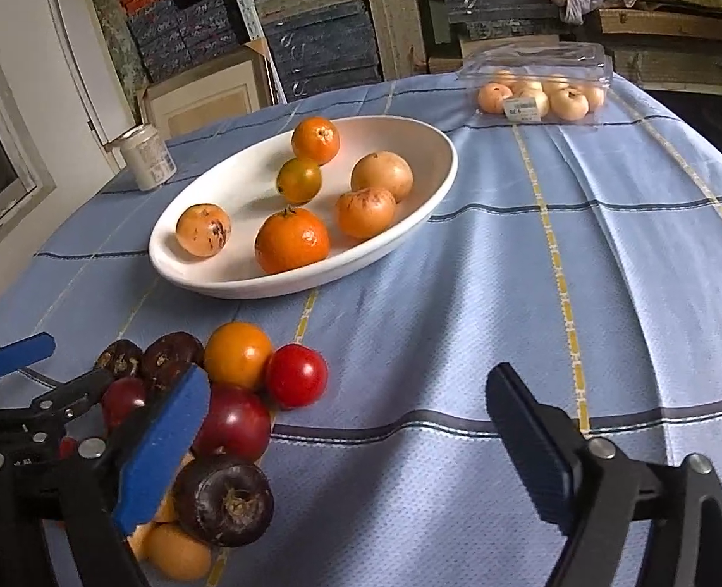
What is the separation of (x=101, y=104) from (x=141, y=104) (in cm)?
18.2

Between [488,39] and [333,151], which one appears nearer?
[333,151]

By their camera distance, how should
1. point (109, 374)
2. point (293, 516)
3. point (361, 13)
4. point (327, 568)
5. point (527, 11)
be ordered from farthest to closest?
point (361, 13)
point (527, 11)
point (109, 374)
point (293, 516)
point (327, 568)

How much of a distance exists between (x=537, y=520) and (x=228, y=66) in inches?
59.07

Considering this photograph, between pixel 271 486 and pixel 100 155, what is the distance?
5.352 ft

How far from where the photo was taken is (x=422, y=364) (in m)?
0.184

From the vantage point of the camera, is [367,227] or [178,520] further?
[367,227]

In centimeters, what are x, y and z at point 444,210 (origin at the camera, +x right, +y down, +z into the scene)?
(6.2, -6.0, 27.6)

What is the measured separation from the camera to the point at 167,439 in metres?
0.081

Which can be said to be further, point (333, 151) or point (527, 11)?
point (527, 11)

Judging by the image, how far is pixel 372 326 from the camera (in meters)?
0.216

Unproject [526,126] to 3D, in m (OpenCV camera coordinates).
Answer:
(0.176, -0.171, 0.355)

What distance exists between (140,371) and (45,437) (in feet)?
0.292

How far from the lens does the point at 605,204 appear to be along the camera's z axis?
23.8 cm

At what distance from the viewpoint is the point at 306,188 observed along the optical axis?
12.19 inches

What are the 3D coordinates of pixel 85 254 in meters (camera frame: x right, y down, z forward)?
(-0.340, -0.042, 0.390)

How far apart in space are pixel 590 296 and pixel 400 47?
1279 mm

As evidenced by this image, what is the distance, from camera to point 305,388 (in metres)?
0.175

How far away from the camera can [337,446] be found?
168mm

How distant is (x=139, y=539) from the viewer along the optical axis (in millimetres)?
126

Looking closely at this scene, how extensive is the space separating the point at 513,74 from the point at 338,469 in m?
0.442

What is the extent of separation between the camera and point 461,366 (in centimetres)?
17.6

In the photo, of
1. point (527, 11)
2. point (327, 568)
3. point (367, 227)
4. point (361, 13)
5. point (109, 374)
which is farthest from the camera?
point (361, 13)
